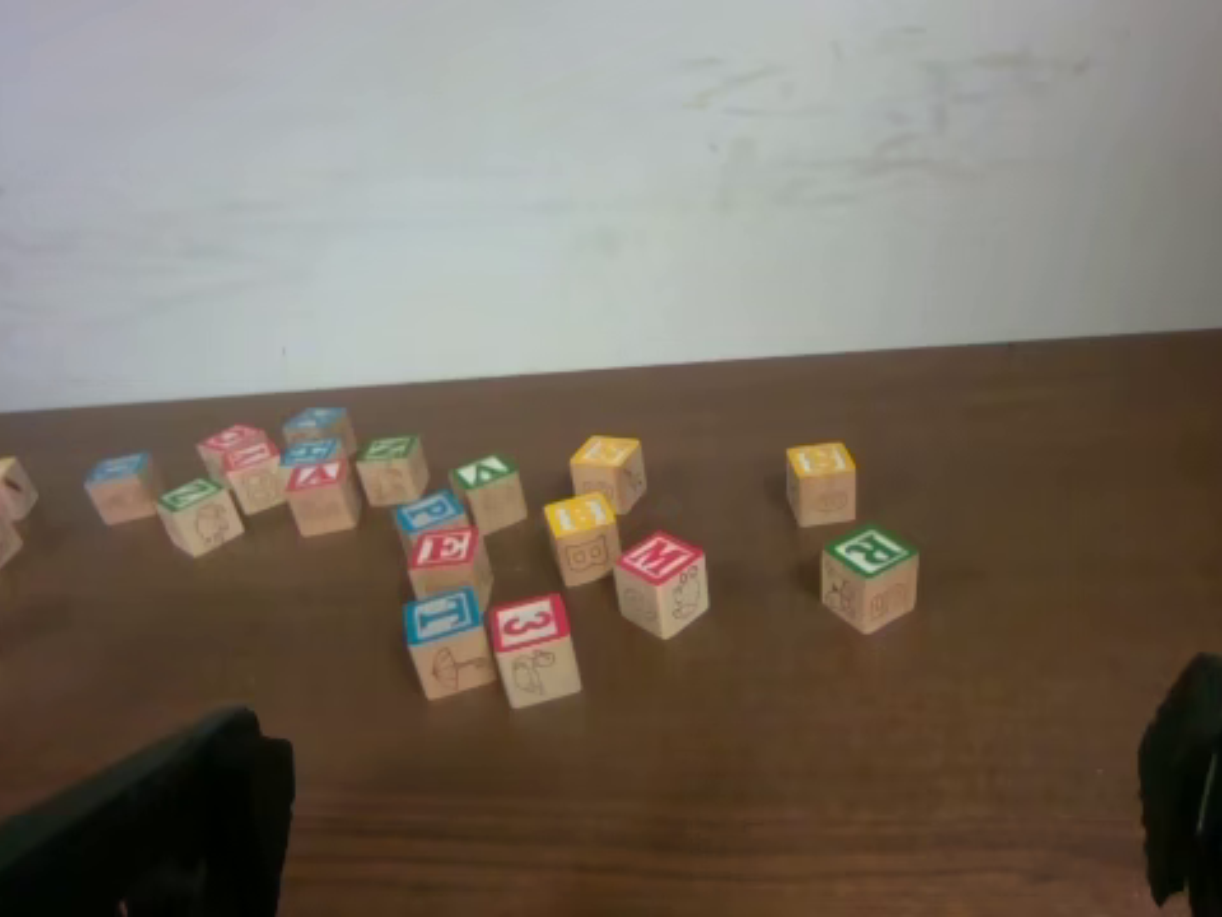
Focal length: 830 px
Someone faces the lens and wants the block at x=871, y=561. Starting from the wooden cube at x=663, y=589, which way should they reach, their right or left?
Left.
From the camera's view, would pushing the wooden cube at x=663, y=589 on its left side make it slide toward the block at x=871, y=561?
Yes.
